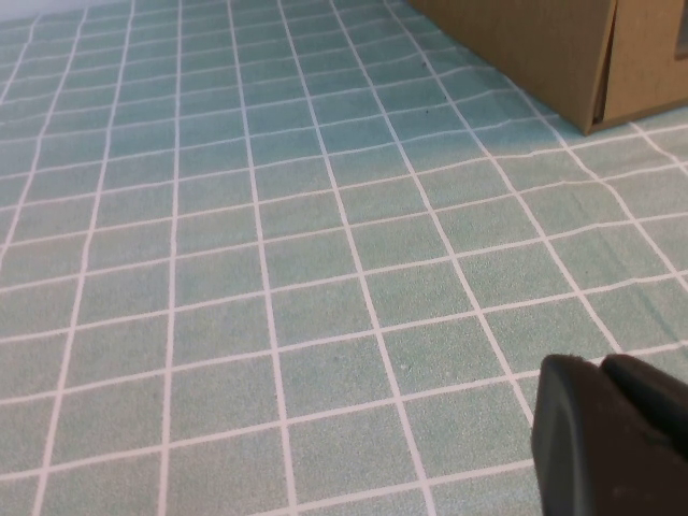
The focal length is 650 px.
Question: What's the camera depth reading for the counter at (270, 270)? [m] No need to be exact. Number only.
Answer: 0.32

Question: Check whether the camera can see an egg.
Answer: No

